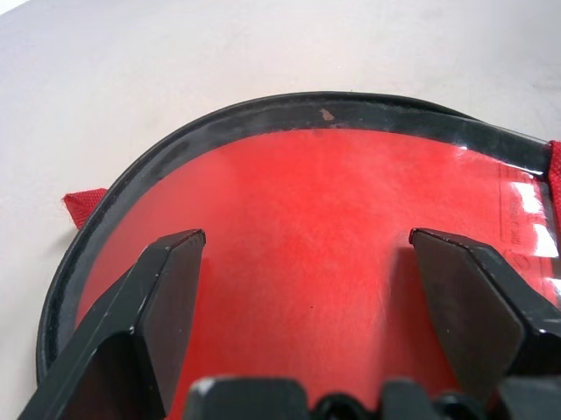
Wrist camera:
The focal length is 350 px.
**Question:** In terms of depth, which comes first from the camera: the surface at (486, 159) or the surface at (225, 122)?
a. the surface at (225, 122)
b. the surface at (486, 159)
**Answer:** b

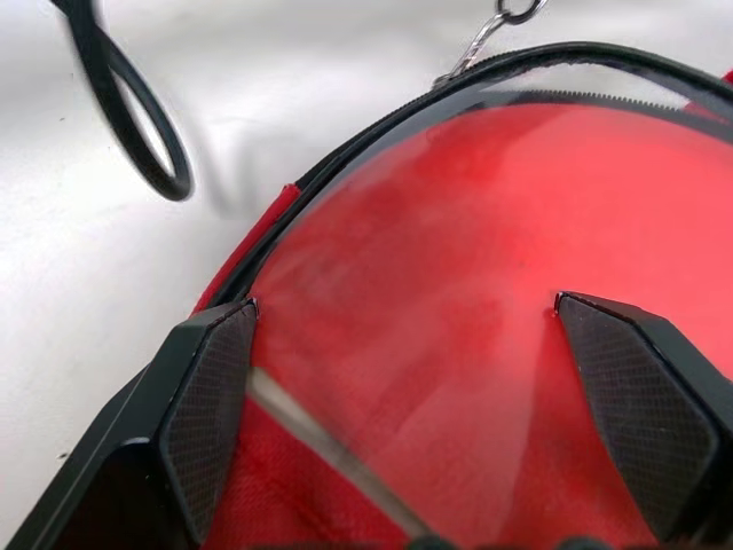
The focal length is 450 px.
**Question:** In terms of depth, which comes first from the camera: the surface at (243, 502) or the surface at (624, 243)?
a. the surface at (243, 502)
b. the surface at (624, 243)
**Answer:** a

